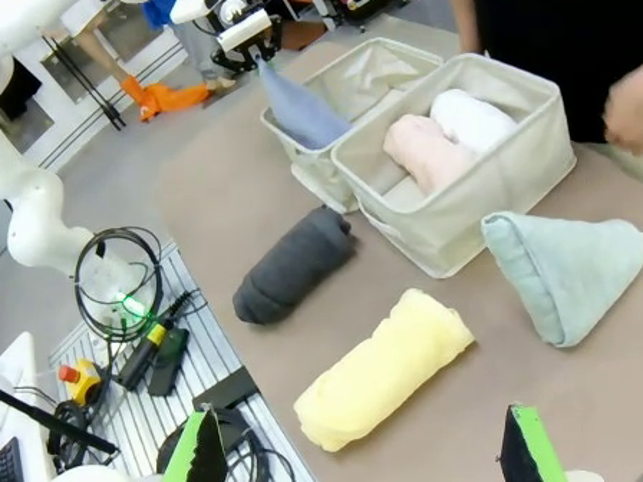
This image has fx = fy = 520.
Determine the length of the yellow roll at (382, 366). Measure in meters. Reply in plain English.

I'd guess 0.221 m.

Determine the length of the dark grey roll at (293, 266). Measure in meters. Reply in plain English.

I'd guess 0.215 m.

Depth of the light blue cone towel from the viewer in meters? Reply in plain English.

About 0.837 m.

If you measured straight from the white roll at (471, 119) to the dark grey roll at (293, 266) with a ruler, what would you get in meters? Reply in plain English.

It comes to 0.333 m.

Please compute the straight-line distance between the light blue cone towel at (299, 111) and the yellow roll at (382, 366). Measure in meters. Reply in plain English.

Just about 0.469 m.

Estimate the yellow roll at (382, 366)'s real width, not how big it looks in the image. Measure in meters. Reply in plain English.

About 0.086 m, judging by the image.

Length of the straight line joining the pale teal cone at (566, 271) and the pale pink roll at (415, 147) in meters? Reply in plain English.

Just about 0.334 m.

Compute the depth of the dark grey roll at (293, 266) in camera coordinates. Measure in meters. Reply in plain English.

I'd estimate 0.743 m.

